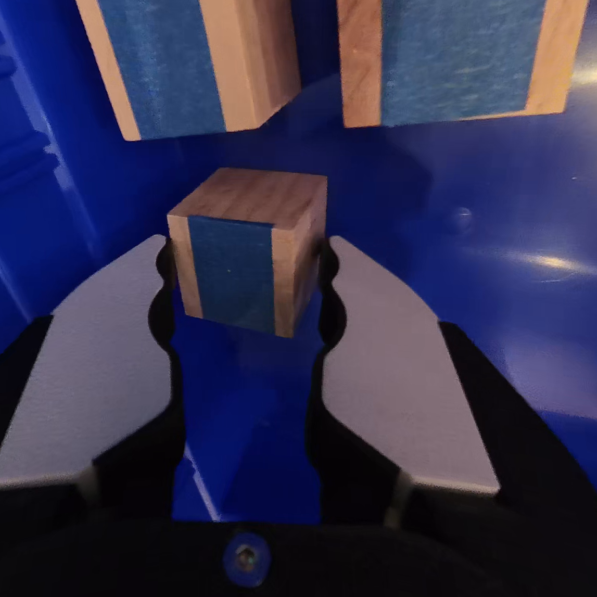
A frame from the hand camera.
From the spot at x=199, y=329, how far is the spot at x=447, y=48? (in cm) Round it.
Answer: My estimate is 13 cm.
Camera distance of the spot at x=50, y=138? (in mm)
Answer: 97 mm or so.
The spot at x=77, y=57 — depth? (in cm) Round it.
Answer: 10 cm or so.
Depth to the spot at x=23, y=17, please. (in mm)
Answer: That's 85 mm.
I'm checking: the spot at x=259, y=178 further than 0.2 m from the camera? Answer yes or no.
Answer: no
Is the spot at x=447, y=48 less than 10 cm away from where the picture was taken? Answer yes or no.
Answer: yes
